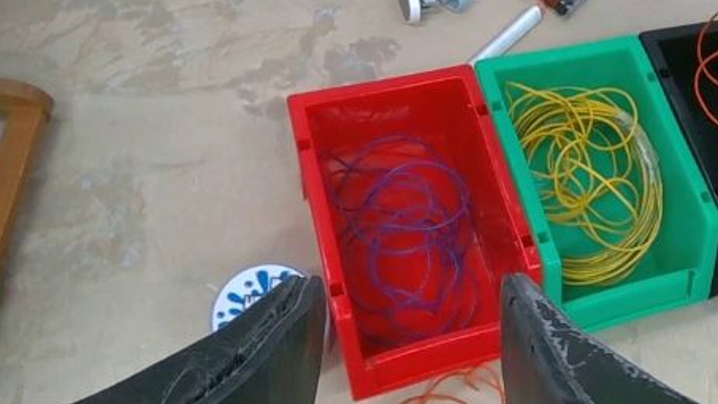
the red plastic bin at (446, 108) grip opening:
4.6 in
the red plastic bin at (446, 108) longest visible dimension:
7.0 in
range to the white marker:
21.5 in
